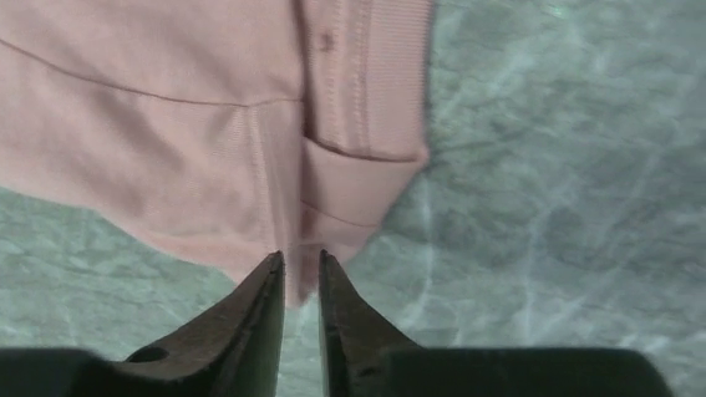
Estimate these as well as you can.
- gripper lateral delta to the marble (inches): right 3.1
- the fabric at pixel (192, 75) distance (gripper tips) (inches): 2.6
